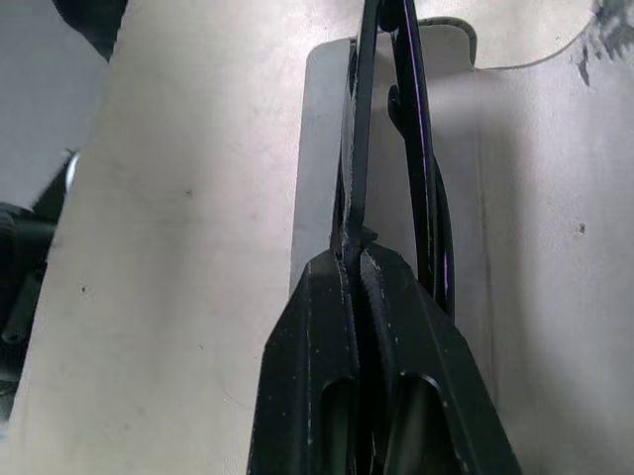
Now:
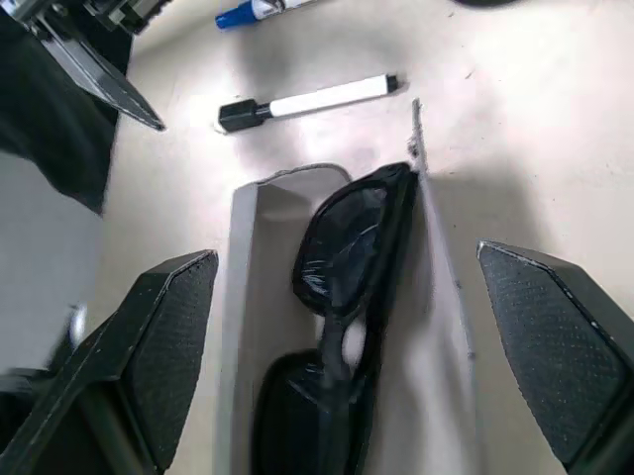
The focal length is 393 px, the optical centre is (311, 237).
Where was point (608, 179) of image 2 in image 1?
out of view
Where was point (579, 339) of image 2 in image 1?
on the gripper
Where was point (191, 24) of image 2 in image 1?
out of view
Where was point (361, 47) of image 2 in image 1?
out of view
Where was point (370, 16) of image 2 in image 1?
out of view
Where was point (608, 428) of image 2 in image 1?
on the gripper
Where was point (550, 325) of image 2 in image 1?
on the gripper
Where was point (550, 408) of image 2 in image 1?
on the gripper
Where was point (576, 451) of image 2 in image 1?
on the gripper
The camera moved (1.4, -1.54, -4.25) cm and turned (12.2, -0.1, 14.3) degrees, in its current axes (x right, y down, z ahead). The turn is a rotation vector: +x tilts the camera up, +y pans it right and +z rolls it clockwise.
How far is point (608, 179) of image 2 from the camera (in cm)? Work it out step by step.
In image 1: out of view, so can't triangulate
Estimated depth ≈ 13.7 cm
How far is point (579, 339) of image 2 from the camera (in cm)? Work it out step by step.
In image 1: it moves with the camera, so can't triangulate
Estimated depth ≈ 6.5 cm
